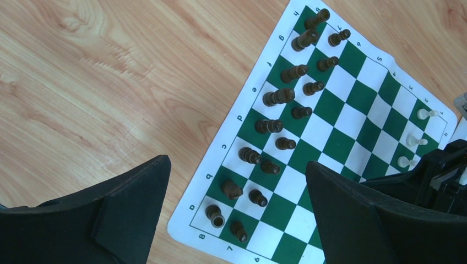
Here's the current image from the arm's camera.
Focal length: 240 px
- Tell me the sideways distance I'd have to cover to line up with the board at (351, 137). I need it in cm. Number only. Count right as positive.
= +15.0
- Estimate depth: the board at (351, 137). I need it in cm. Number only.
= 31.6
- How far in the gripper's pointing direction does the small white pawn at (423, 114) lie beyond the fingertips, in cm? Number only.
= 17.0
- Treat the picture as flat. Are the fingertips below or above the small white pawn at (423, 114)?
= below
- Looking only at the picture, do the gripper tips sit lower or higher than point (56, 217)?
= higher
